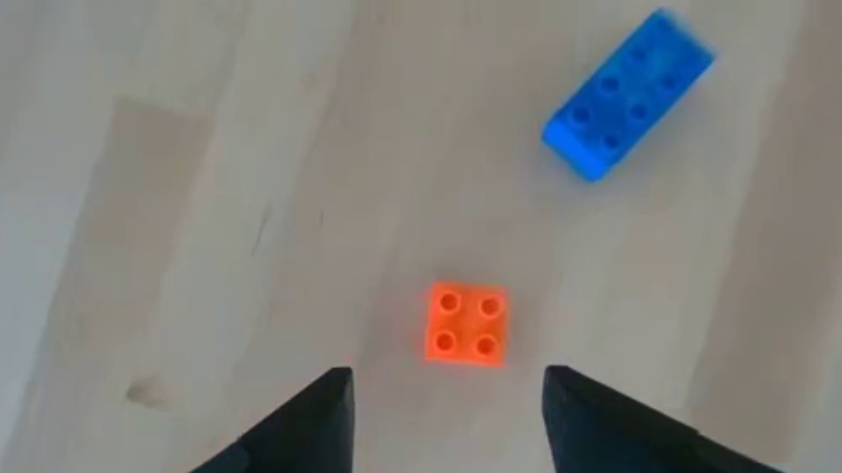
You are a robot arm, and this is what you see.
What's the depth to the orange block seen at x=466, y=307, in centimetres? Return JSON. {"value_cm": 22.4}
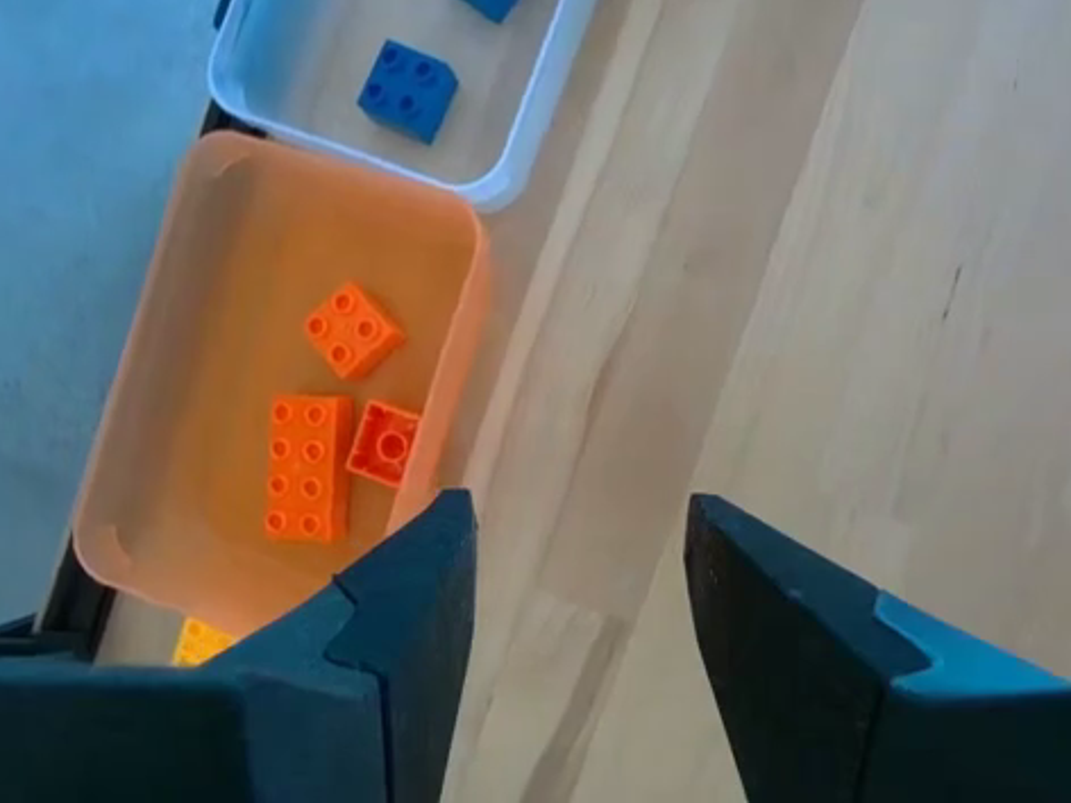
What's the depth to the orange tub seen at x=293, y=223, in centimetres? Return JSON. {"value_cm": 34.4}
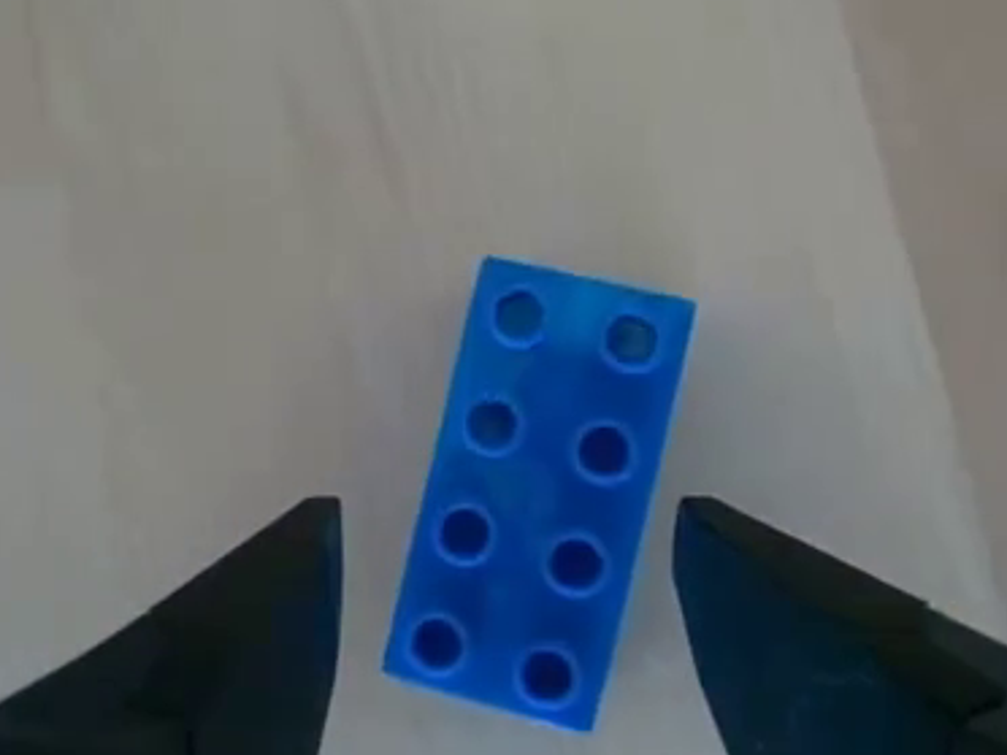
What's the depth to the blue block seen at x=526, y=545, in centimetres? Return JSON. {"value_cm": 12.6}
